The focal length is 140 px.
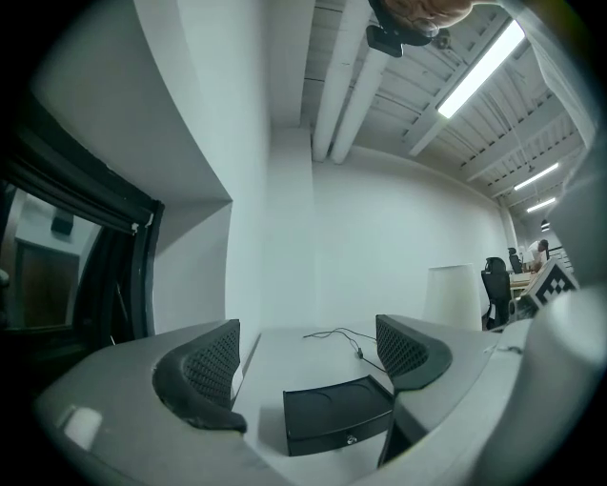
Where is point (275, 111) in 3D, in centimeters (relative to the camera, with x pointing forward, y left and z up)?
(106.7, 26.4, 123.6)

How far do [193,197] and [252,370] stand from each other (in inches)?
24.71

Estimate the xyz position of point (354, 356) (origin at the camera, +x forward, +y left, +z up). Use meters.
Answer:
(0.496, -0.214, -0.487)

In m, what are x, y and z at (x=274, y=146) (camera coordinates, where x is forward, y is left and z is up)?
(1.188, 0.269, 0.907)

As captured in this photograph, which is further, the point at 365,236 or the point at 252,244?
the point at 365,236

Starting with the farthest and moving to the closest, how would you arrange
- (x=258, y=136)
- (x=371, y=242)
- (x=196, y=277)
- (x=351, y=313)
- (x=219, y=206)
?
1. (x=371, y=242)
2. (x=351, y=313)
3. (x=258, y=136)
4. (x=219, y=206)
5. (x=196, y=277)

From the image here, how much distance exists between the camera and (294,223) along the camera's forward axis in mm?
1047

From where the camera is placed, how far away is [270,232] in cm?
101.3

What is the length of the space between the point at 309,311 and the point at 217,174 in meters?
0.916

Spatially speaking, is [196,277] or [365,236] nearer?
[196,277]

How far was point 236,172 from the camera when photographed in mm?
430

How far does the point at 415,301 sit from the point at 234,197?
69.28 inches

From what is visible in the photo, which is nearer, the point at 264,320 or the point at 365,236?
the point at 264,320

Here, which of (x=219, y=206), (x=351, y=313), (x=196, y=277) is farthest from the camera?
(x=351, y=313)

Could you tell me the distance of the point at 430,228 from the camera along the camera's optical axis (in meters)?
1.394

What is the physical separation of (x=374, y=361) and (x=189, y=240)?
2.619 feet

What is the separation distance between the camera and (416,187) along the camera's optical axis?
1.499 meters

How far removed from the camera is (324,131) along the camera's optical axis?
108.8 cm

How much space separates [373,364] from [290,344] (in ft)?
1.318

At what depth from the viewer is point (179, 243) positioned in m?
0.370

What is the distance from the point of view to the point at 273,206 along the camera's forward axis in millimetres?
1058

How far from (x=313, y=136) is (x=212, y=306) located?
1.674 metres

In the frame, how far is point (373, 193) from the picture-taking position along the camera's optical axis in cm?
140.2
